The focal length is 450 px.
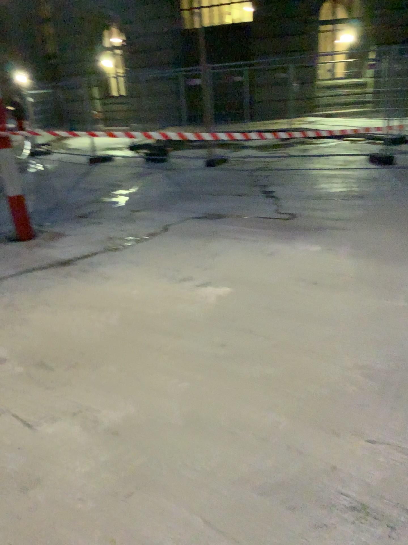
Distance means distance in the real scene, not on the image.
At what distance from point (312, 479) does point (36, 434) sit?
4.12 feet

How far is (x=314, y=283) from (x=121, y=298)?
1522 mm

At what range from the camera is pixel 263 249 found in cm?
442

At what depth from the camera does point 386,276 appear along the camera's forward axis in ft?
11.7

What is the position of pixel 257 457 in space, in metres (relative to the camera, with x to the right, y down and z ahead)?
(0.22, 0.79, 1.86)

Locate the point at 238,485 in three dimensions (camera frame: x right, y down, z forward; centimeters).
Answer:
(13, 84, 174)

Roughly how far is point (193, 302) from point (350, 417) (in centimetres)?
157

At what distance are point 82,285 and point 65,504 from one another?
2.30 m

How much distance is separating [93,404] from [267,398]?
876mm

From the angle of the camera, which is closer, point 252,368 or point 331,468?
point 331,468

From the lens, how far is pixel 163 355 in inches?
105

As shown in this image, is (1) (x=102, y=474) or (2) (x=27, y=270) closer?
(1) (x=102, y=474)

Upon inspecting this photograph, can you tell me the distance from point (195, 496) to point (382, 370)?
122cm

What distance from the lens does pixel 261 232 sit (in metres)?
4.97

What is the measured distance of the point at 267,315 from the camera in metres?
3.09

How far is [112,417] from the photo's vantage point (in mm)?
2180

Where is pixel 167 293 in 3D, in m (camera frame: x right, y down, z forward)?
(-0.28, 0.21, 3.55)

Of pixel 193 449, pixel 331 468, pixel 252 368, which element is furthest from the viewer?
pixel 252 368

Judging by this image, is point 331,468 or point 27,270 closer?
point 331,468

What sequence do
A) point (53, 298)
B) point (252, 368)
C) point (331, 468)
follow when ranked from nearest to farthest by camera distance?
1. point (331, 468)
2. point (252, 368)
3. point (53, 298)

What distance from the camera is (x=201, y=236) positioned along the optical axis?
4.98 meters

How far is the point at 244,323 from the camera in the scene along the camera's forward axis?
2.99 metres

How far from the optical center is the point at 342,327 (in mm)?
2844
